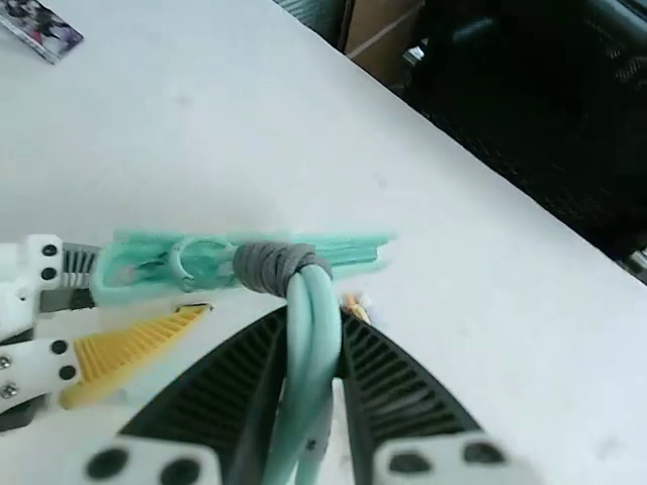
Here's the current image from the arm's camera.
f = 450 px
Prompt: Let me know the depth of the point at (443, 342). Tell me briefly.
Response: Maybe 40.1 cm.

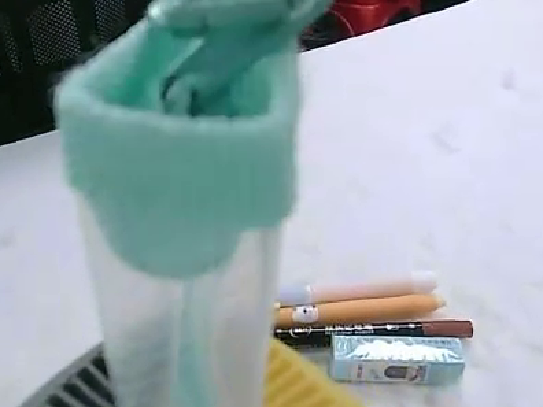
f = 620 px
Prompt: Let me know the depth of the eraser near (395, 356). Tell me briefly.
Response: Maybe 28.3 cm.

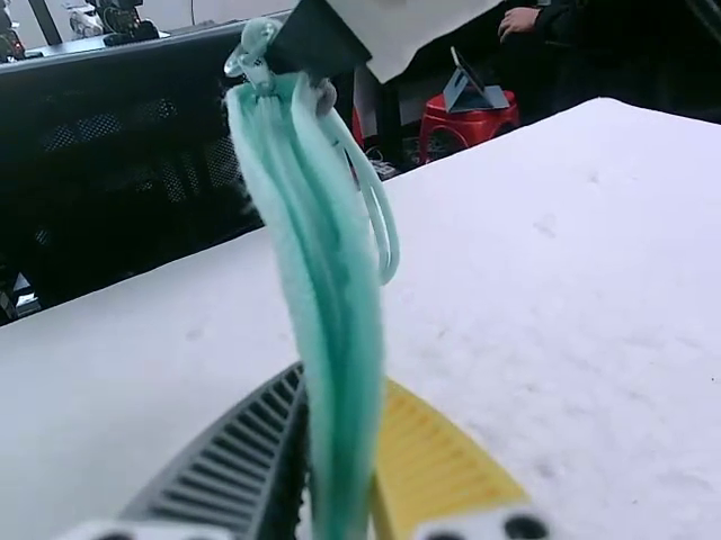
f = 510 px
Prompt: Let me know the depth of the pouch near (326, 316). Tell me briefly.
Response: Maybe 10.5 cm.

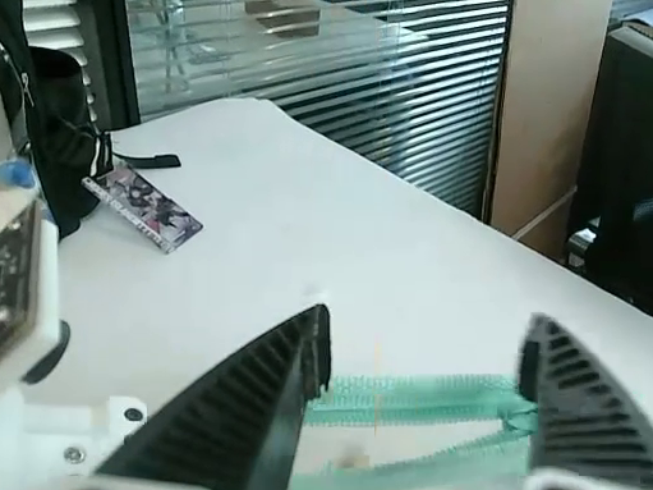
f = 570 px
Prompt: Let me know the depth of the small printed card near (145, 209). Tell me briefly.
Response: Maybe 53.1 cm.

